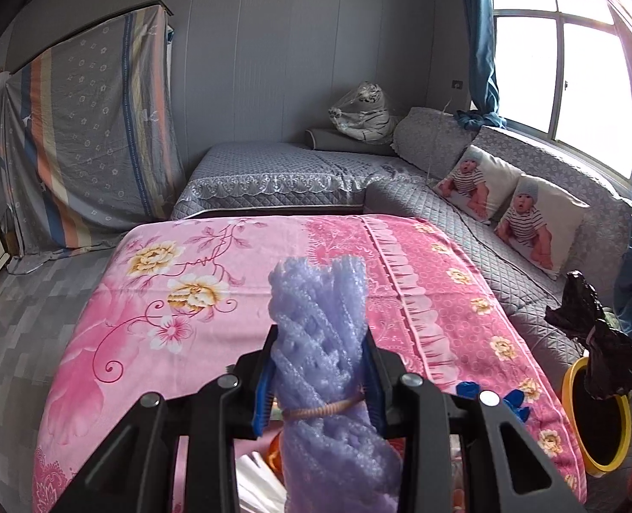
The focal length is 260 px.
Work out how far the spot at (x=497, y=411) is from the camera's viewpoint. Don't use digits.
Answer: Five centimetres.
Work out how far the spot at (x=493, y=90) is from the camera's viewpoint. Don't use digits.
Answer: One hundred twenty-four centimetres.
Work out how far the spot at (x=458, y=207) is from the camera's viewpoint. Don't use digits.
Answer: One hundred sixteen centimetres.
